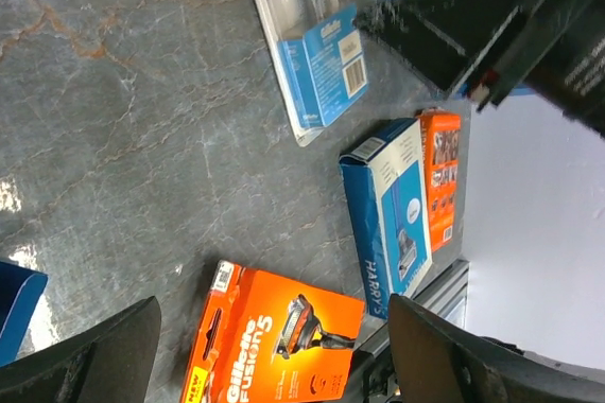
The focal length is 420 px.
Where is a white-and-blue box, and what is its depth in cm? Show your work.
Location: (325, 67)
Opposite edges: (316, 25), (341, 113)
Size in pixels = √((341 − 316)² + (113 − 25)²) = 91 px
Physical size ≈ 6.9 cm
Distance = focal length × physical size / size in pixels = 420 × 6.9 / 91 = 31.8 cm
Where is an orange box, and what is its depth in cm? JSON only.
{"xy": [277, 335], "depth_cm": 31.9}
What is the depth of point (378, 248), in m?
0.417
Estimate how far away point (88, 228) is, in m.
0.215
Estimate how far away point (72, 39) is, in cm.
19.4
